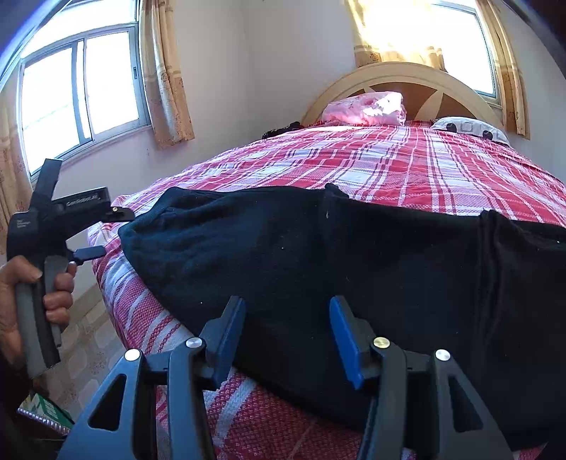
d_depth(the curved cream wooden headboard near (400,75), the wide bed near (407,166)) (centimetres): 83.6
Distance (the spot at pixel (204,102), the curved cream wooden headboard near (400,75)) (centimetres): 164.8
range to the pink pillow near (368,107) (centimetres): 111.9
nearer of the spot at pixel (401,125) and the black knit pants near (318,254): black knit pants near (318,254)
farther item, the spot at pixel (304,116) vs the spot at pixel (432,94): spot at pixel (304,116)
